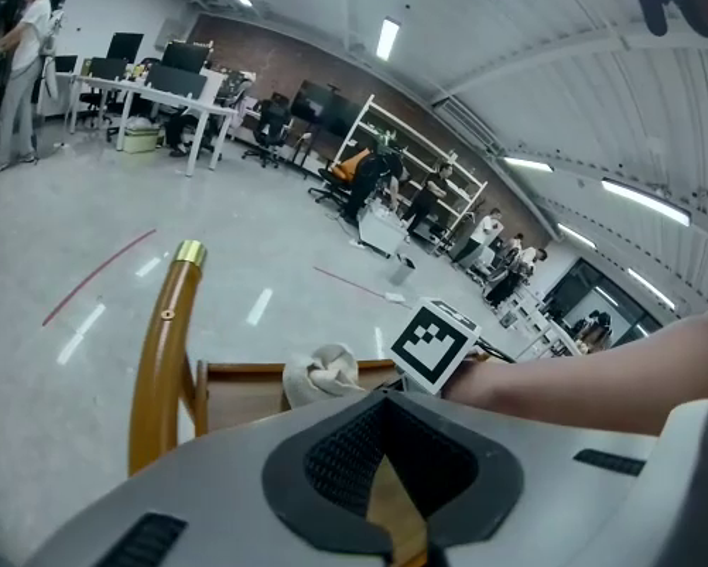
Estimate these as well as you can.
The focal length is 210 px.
**Question:** Which of the surface at column 354, row 219 and the surface at column 549, row 231 is the camera farther from?
A. the surface at column 549, row 231
B. the surface at column 354, row 219
**Answer:** A.

**Question:** If I'm looking through this camera, how far away is the surface at column 459, row 276?
A. 4.1 meters
B. 2.1 meters
**Answer:** A.

**Question:** Is the surface at column 537, row 209 out past 3 meters from the camera?
A. No
B. Yes
**Answer:** B.

